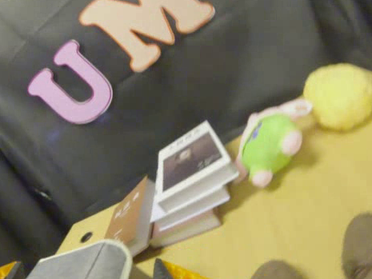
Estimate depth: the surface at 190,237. ~50.4 centimetres
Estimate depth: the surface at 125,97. ~90.5 centimetres
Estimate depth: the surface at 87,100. ~91.5 centimetres
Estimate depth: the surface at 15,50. ~82.7 centimetres
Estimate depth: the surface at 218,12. ~76.4 centimetres
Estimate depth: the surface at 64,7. ~75.9 centimetres
